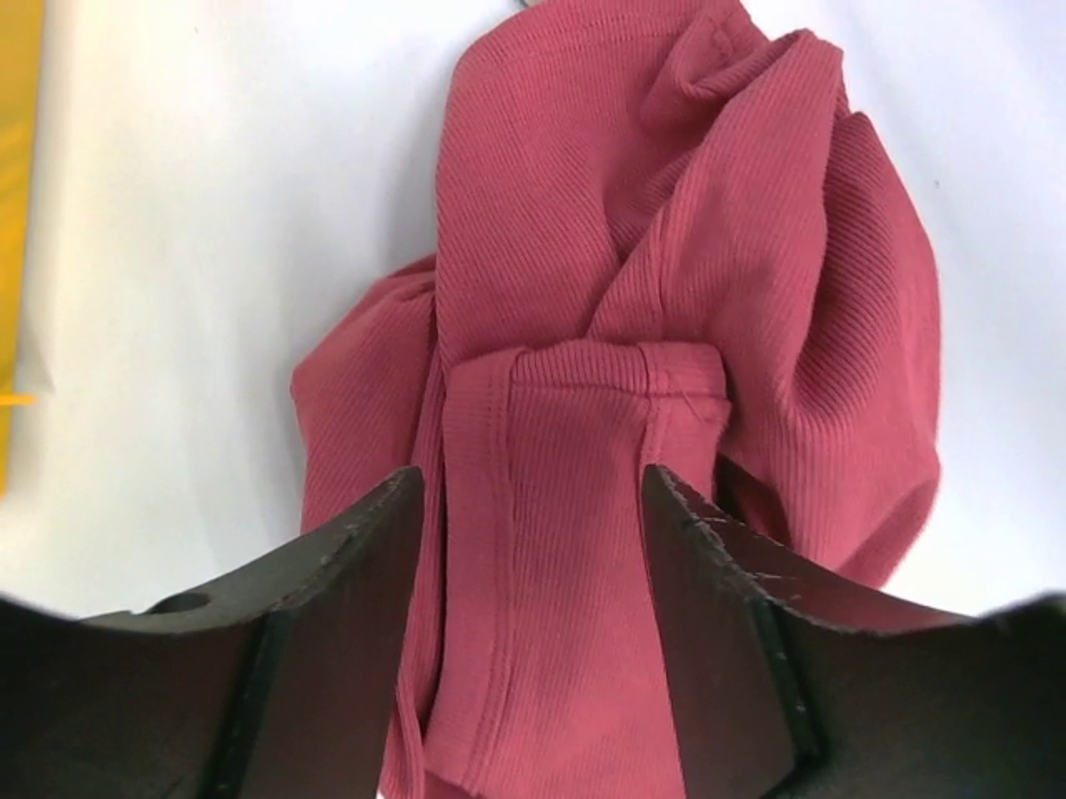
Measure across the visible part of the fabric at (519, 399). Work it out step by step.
Actual size ≈ 16.9 cm
Endpoints: (295, 399), (936, 399)
Apparent size = 936 - 295 = 641 px
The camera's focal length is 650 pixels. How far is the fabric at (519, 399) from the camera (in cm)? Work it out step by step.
Depth = focal length · actual size / apparent size = 650 · 16.9 / 641 = 17.1 cm
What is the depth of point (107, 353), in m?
0.201
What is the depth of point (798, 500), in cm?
14.8
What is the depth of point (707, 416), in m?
0.158
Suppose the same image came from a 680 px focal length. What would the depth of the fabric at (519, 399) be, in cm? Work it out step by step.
Depth = focal length · actual size / apparent size = 680 · 16.9 / 641 = 17.9 cm
